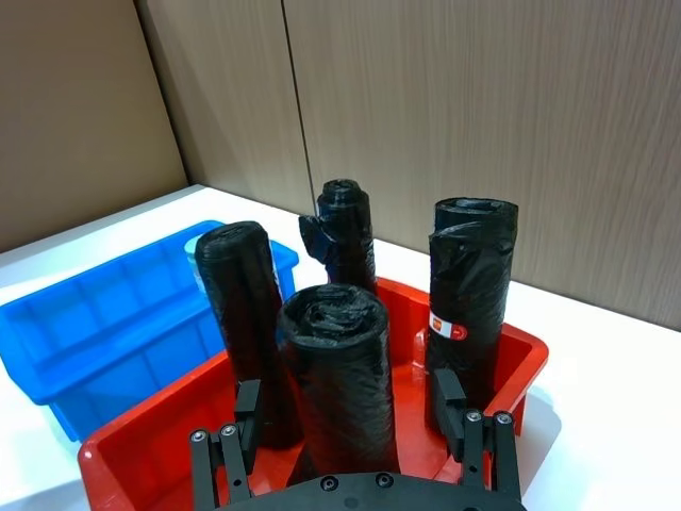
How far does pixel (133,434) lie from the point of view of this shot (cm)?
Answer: approximately 25 centimetres
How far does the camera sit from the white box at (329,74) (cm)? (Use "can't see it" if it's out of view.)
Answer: can't see it
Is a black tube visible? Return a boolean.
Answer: true
